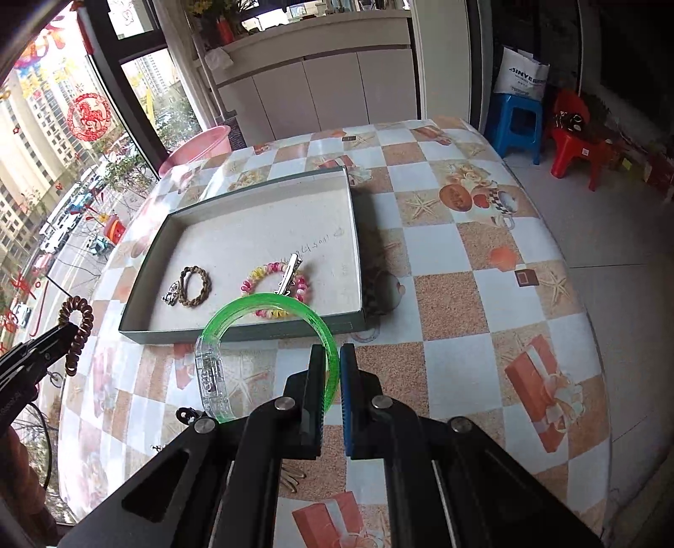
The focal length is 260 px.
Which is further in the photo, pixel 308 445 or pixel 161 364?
pixel 161 364

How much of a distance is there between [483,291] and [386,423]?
0.19 meters

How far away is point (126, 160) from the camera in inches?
35.60

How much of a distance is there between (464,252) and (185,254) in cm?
36.0

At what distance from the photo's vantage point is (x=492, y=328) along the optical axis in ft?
0.63

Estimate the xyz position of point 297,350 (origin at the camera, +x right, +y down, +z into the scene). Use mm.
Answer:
(-29, 55, 224)

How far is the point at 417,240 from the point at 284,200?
190mm

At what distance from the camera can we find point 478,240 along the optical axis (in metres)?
0.24

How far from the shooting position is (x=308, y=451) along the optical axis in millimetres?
65

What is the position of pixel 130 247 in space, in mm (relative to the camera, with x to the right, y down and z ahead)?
(-373, -76, 375)

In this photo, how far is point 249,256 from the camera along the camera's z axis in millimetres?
295

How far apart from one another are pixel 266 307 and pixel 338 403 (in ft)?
0.35

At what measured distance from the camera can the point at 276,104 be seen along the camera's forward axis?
1.19 meters

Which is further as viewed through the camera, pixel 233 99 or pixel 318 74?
pixel 233 99

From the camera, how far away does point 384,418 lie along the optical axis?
7.3 centimetres

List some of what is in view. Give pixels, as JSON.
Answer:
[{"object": "green bangle", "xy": [270, 302]}]

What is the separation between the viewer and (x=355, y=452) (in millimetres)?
65

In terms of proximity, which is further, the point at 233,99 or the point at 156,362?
the point at 233,99
